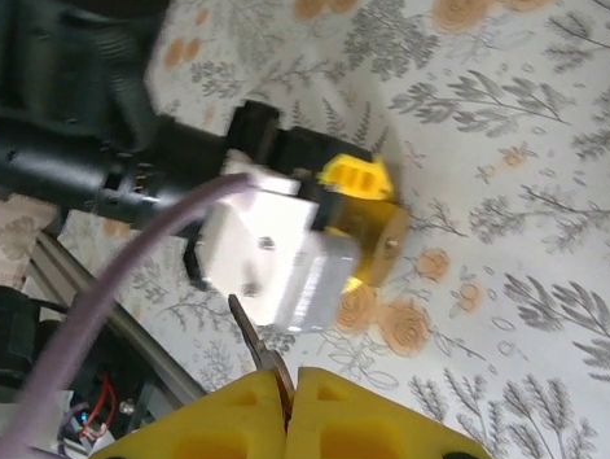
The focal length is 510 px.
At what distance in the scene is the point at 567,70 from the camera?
0.832ft

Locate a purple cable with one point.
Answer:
[96,298]

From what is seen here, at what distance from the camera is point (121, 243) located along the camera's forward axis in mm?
542

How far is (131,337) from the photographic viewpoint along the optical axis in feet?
1.566

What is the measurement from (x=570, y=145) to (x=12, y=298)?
1.408 ft

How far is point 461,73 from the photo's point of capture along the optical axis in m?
0.296

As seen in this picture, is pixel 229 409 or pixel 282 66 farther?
pixel 282 66

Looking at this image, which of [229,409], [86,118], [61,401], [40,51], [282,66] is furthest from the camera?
[61,401]

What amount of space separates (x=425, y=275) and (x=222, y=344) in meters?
0.178

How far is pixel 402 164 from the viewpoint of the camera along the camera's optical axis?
31.0cm

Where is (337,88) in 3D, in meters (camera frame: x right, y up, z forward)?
(0.023, 0.102, 0.363)

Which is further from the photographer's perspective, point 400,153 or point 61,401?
point 61,401

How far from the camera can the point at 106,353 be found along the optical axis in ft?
1.561

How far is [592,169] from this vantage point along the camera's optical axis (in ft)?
0.776

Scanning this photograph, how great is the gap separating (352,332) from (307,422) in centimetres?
23.9

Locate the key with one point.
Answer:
(259,348)

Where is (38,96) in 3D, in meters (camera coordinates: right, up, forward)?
(-0.097, 0.048, 0.177)

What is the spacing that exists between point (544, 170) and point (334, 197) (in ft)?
0.396

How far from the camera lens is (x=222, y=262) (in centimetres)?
21.3
